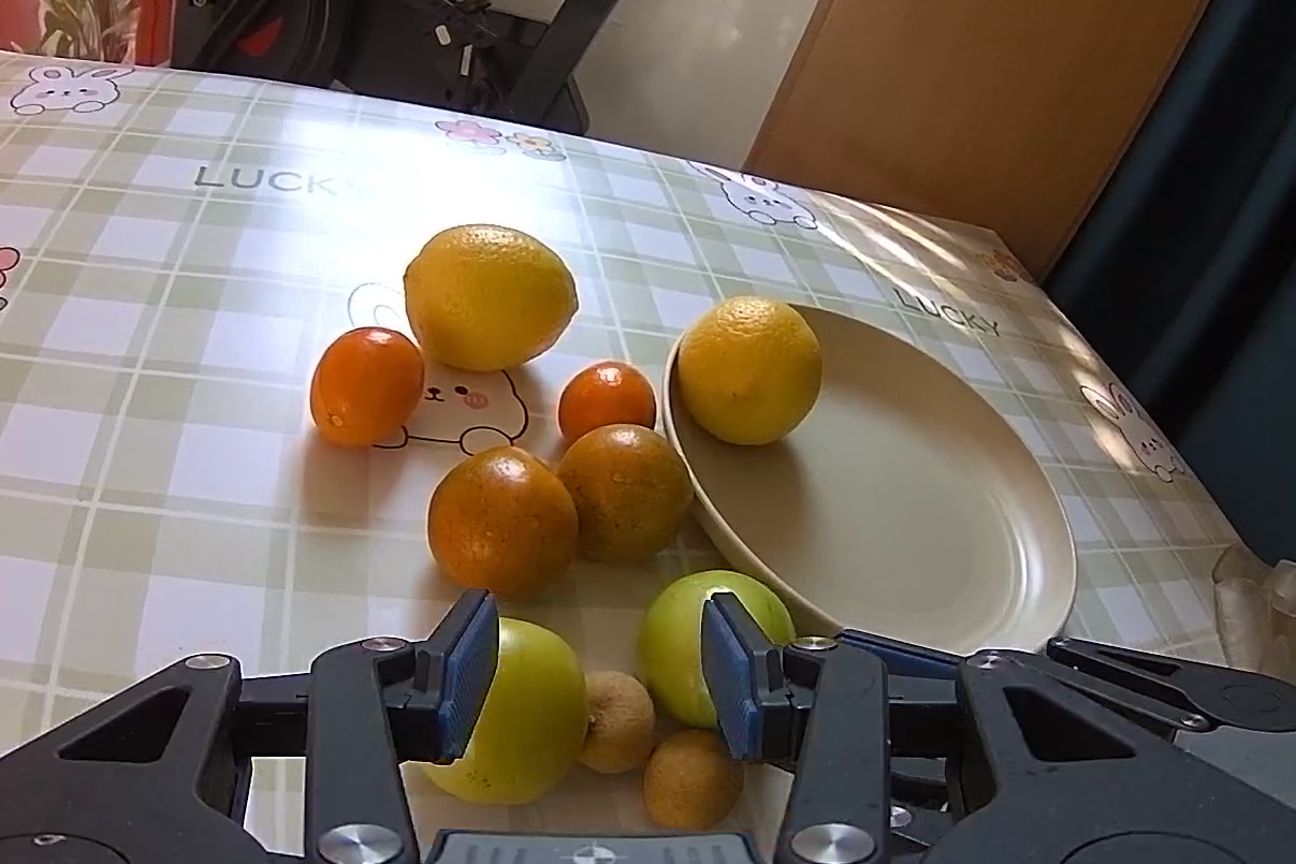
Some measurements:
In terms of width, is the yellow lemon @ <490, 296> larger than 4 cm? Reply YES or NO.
YES
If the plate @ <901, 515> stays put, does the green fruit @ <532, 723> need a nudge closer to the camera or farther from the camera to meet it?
farther
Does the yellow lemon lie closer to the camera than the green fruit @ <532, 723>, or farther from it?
farther
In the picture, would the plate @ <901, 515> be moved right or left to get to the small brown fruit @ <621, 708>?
left
